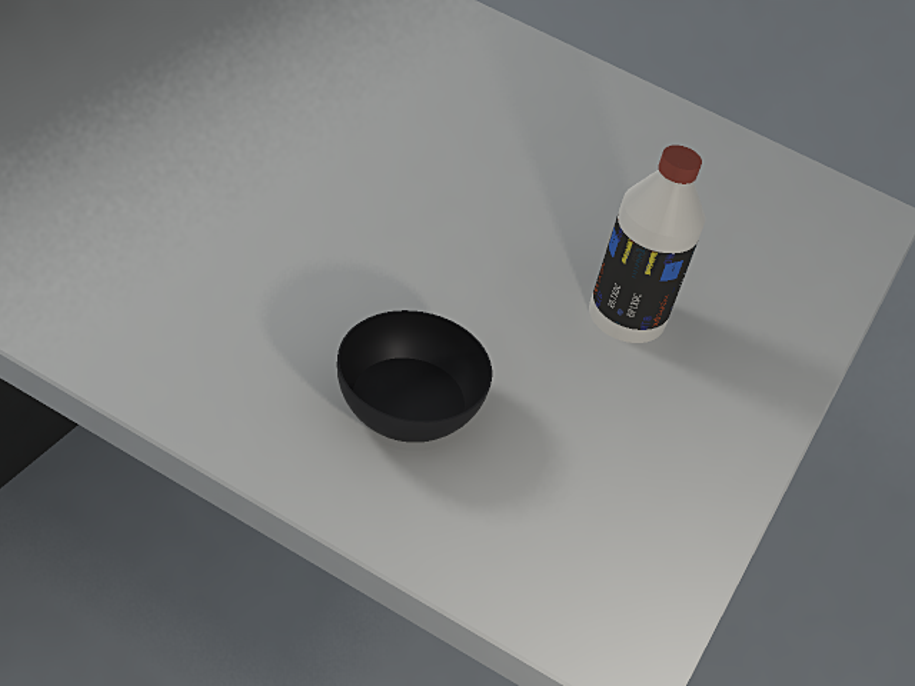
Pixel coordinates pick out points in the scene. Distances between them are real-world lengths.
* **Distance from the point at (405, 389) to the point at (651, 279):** 21 cm
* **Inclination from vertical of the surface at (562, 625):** 90°
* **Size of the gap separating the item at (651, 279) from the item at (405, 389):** 13 cm
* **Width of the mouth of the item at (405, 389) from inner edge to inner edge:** 11 cm
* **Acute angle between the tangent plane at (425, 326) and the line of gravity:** 11°
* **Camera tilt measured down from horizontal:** 44°
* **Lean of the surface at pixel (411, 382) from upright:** 90°
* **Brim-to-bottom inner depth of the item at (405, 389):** 4 cm
